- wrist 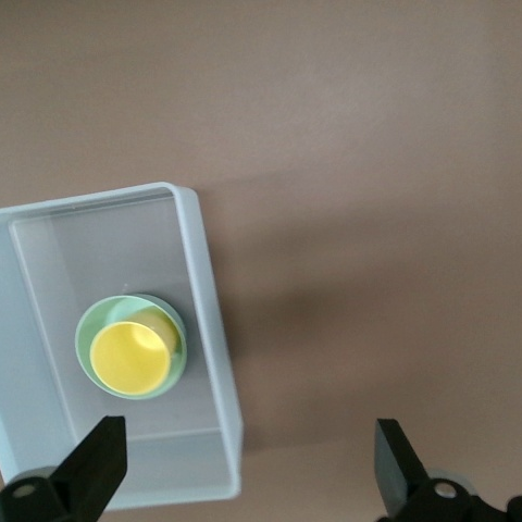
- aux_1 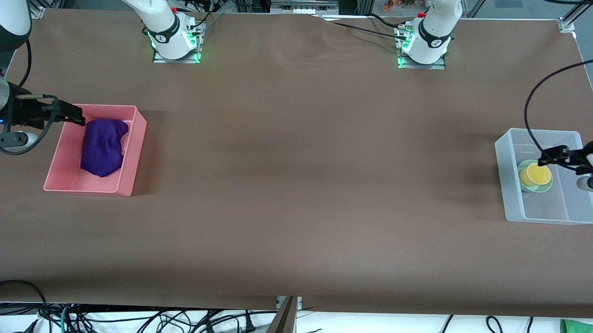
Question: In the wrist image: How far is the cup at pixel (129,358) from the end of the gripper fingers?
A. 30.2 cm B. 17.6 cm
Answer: A

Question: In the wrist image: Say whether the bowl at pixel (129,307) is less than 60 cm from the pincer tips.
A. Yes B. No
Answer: A

